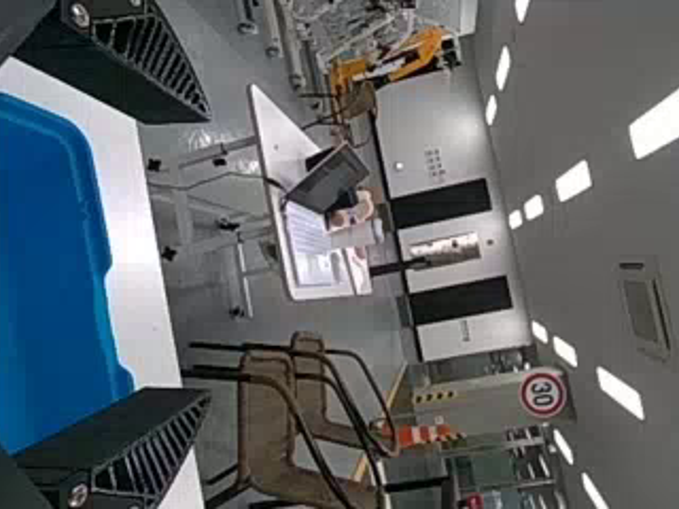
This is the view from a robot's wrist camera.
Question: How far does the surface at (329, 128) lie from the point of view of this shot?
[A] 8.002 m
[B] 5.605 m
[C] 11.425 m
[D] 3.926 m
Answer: B

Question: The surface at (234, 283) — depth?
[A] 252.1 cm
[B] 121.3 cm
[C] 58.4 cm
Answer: A

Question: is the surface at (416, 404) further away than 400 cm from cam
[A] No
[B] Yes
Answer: B

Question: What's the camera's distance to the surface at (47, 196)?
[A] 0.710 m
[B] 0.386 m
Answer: B

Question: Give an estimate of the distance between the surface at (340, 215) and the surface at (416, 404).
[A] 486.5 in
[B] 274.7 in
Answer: B

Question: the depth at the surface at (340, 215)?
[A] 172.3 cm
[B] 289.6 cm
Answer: A

